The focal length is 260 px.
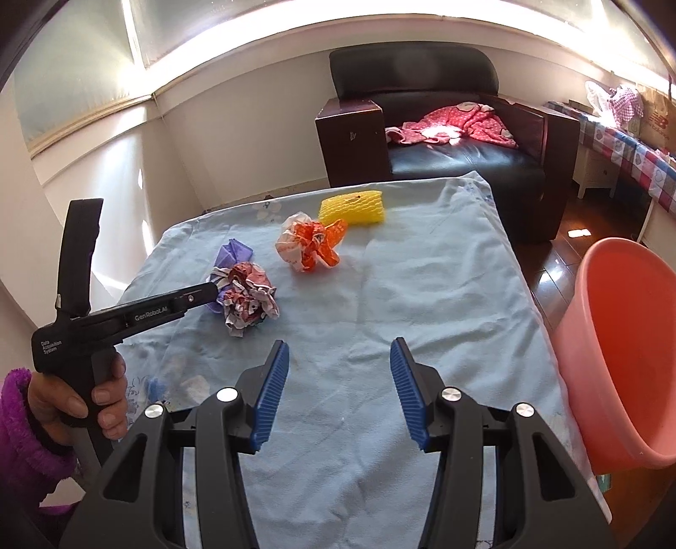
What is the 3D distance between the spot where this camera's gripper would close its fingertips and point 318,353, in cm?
7.0

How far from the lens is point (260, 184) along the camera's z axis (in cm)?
146.1

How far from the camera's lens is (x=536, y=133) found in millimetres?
580

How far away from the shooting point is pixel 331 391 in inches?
6.66

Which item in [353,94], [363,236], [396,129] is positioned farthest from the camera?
[353,94]

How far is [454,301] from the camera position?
0.20 metres

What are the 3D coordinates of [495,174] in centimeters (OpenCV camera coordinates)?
(48.4, -32.2, 65.3)

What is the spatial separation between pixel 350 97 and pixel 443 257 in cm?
105.5

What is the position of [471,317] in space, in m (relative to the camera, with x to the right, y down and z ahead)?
(0.104, 0.031, 0.183)

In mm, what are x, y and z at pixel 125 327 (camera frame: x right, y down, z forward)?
(-136, 32, 122)

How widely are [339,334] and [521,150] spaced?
0.97m

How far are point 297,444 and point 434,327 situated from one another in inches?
5.13

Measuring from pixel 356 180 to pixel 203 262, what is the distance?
0.52m

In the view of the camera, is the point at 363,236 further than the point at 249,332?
Yes

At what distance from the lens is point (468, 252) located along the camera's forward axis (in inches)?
9.08

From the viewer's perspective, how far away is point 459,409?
67mm

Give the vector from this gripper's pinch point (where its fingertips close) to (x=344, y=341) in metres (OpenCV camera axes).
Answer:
(0.003, 0.012, 0.068)

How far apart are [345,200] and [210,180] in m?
1.46

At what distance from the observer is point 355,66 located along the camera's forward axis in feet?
2.81

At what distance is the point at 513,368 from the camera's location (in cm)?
14.1

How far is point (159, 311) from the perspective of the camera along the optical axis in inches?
5.83

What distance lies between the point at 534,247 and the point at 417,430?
109.4cm

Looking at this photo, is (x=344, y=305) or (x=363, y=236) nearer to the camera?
(x=344, y=305)

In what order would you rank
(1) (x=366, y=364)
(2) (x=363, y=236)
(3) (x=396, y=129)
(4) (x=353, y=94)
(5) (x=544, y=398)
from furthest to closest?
(4) (x=353, y=94) > (3) (x=396, y=129) > (2) (x=363, y=236) > (1) (x=366, y=364) > (5) (x=544, y=398)

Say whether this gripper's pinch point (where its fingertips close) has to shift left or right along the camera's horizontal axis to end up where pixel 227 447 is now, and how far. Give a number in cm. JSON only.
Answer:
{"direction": "left", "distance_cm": 3.1}

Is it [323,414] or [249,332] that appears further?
[249,332]

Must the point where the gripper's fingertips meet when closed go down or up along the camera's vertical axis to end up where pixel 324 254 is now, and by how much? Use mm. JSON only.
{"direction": "up", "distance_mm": 59}
